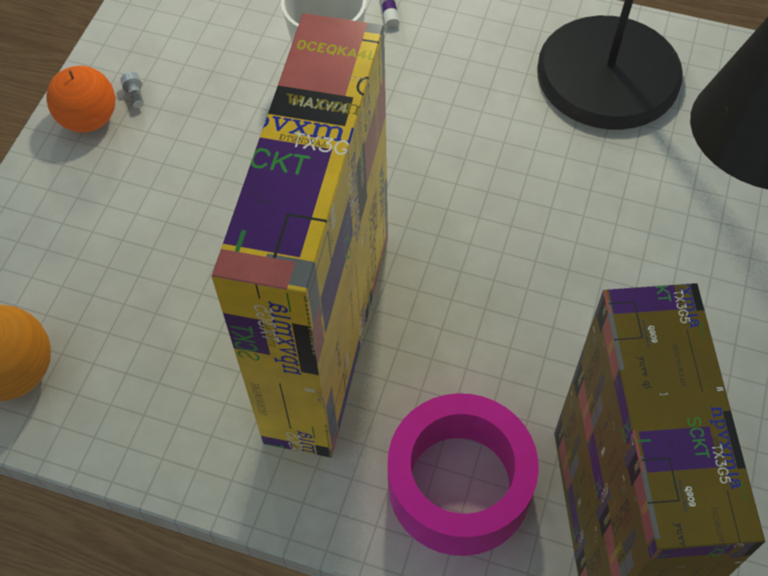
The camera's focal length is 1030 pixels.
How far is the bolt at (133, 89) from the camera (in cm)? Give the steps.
Physical size ≈ 3.6 cm
Edge pixels: (127, 73), (140, 107)
Apparent size = sqrt((140 - 127)^2 + (107 - 73)^2) = 36 px
Distance = focal length * physical size / apparent size = 1030 * 3.6 / 36 = 103.0 cm
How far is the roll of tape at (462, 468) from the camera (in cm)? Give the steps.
Physical size ≈ 11.7 cm
Edge pixels: (462, 394), (462, 555)
Apparent size = 555 - 394 = 161 px
Distance = focal length * physical size / apparent size = 1030 * 11.7 / 161 = 74.9 cm
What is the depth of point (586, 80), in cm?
96.5
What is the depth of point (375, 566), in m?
0.757
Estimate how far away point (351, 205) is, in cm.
67.8
